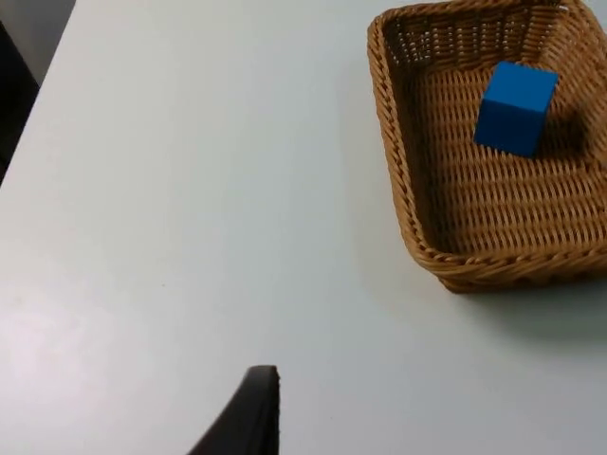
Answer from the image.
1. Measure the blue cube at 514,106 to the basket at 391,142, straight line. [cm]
10.3 centimetres
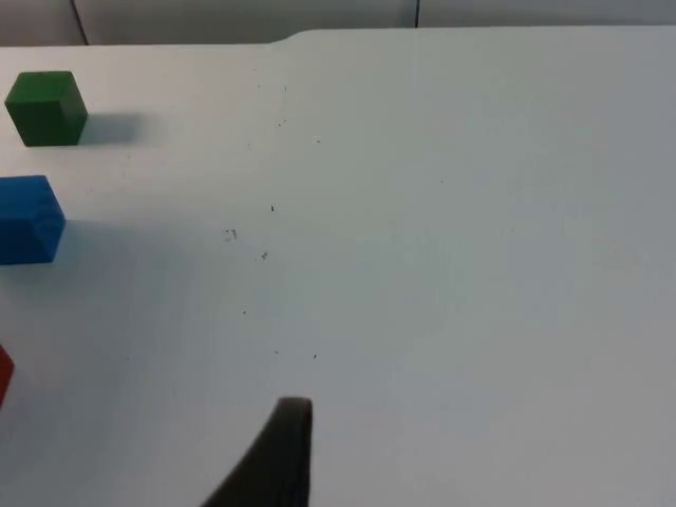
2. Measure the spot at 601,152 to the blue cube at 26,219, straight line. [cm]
49.0 centimetres
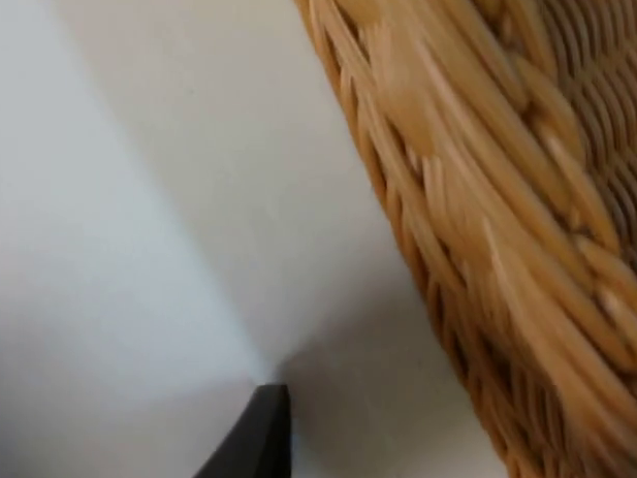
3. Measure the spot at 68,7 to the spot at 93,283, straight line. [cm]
4.8 centimetres
